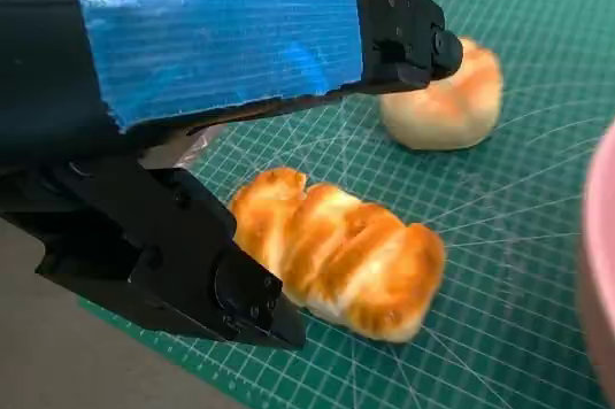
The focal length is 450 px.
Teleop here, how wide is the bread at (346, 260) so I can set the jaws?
5cm
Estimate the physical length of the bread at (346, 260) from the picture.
10cm
